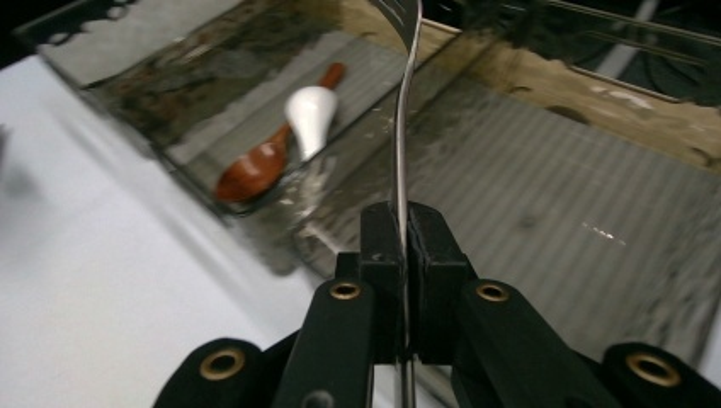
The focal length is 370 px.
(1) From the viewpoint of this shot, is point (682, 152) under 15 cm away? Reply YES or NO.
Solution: NO
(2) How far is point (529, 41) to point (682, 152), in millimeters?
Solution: Somewhere around 135 mm.
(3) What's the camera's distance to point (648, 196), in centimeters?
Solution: I'd say 24.5 cm.
